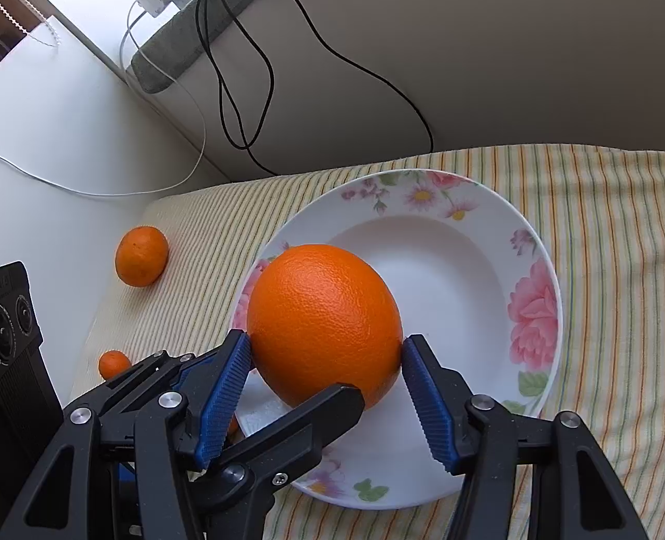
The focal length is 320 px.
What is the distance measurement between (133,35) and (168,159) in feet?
0.831

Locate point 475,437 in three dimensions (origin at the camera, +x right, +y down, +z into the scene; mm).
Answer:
(37, 43, 68)

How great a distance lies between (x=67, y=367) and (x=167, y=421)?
0.491m

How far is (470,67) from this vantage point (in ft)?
0.842

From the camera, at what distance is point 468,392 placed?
0.274ft

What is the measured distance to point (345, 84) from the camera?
32.7 centimetres

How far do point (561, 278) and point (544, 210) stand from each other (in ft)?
0.145

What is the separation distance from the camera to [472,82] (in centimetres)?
27.3

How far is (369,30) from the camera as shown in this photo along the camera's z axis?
0.254 meters

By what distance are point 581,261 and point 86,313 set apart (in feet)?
1.932

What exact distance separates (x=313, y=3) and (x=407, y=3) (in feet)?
0.308

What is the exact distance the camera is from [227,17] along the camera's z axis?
10.29 inches

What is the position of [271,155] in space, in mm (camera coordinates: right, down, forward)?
(-98, -186, 487)

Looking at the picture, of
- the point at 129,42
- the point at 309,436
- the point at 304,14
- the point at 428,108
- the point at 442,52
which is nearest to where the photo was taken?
the point at 309,436

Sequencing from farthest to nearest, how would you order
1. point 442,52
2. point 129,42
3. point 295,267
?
point 129,42 > point 442,52 > point 295,267

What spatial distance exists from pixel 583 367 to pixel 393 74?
32.6cm

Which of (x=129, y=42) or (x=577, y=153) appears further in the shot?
(x=129, y=42)

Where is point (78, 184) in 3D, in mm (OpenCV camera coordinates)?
(-395, -129, 366)

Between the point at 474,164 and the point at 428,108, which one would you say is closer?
the point at 474,164

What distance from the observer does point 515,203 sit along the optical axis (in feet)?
0.549

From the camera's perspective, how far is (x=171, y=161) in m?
0.507

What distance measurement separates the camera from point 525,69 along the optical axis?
23.0 cm

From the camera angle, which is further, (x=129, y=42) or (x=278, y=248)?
(x=129, y=42)
